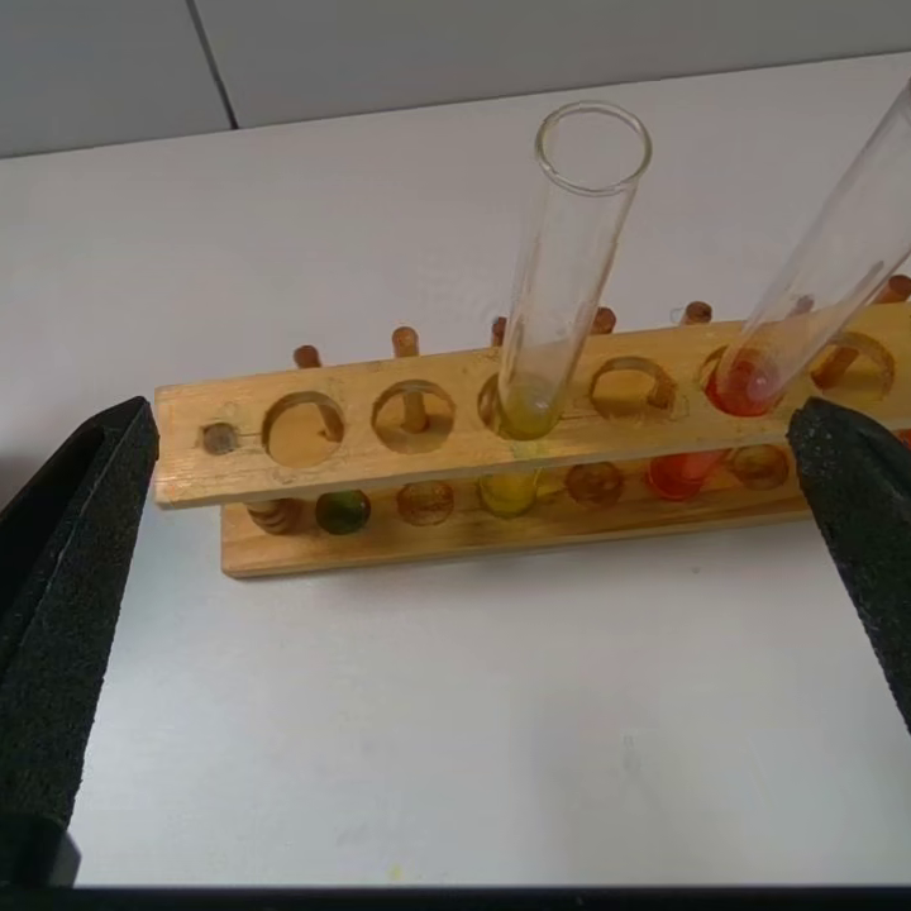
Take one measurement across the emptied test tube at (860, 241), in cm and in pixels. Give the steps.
True span ≈ 1.8 cm
Opposite edges: (822, 207), (895, 272)
Span in pixels = √((895 − 822)² + (272 − 207)²) = 98 px
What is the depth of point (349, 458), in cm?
22.4
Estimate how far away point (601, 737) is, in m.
0.271
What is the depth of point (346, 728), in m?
0.278
